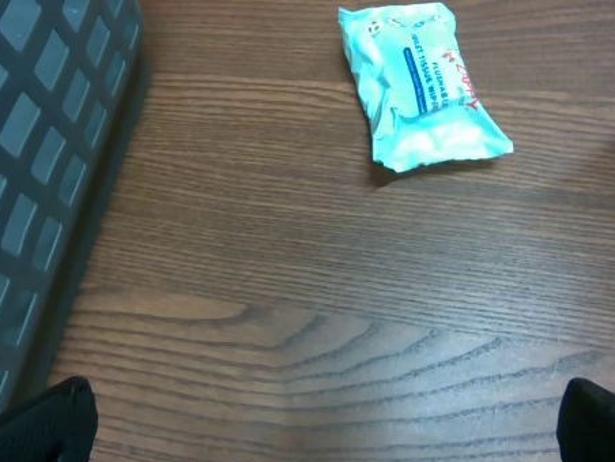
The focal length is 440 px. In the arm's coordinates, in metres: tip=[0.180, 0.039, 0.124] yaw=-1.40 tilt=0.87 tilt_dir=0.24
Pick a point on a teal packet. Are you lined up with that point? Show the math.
Teal packet: at (431, 123)
Where the gripper would land if it went straight down: (339, 423)
Error right in the picture ≈ 0.054 m
Error up in the picture ≈ 0.157 m
Picture right, in the arm's axes = (cos(yaw), sin(yaw)) = (cos(-1.40), sin(-1.40)) = (0.170, -0.985)
Picture up, in the arm's axes = (-sin(yaw), cos(yaw)) = (0.985, 0.170)
Move = error right · picture right + error up · picture up = 0.054 · (0.170, -0.985) + 0.157 · (0.985, 0.170) = (0.164, -0.026) m
Goal = tip + move = (0.180, 0.039) + (0.164, -0.026) = (0.344, 0.013) m
Distance to move = √(0.164² + (-0.026)²) = 0.166 m
Lined up (within 0.02 m)? 0.166 ≥ 0.02, so no
